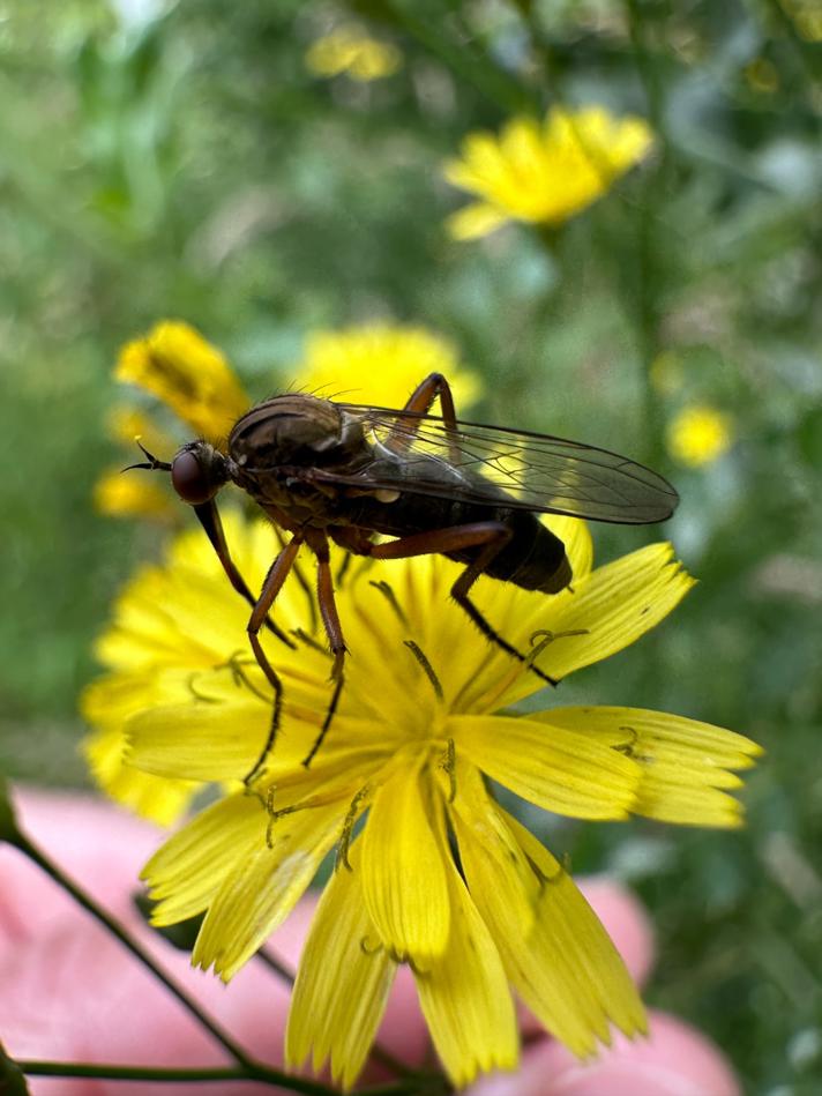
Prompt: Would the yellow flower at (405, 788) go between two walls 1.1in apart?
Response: yes

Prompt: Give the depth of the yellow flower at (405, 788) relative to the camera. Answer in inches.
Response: 2

